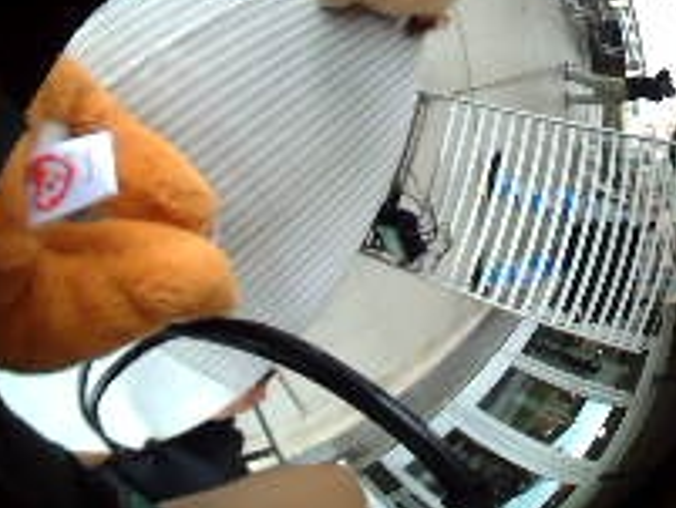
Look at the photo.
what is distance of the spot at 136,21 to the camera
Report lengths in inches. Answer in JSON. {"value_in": 1.9}
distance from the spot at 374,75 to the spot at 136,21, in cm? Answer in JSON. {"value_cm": 10.8}
